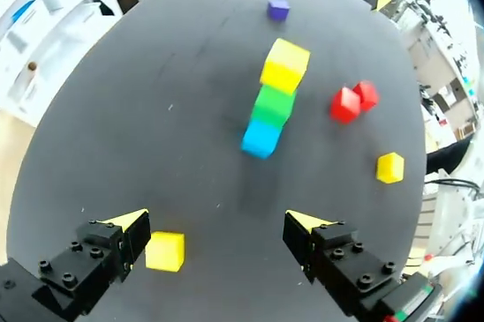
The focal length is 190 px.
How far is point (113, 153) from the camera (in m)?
0.20
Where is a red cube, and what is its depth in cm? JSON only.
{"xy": [345, 105], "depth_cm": 17.8}
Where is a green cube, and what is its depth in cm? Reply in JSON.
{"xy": [273, 105], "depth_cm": 14.6}
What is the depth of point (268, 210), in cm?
17.8
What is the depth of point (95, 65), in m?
0.24
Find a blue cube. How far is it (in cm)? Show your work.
Position in the image: (261, 137)
Endpoints: (244, 133), (276, 145)
Apparent span = √((276 − 244)² + (145 − 133)²) = 34 px
Real span ≈ 3.2 cm
Distance from the camera = focal length × real span ÷ apparent span = 190 × 3.2 ÷ 34 = 17.9 cm
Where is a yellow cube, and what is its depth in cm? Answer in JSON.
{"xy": [287, 61], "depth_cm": 12.5}
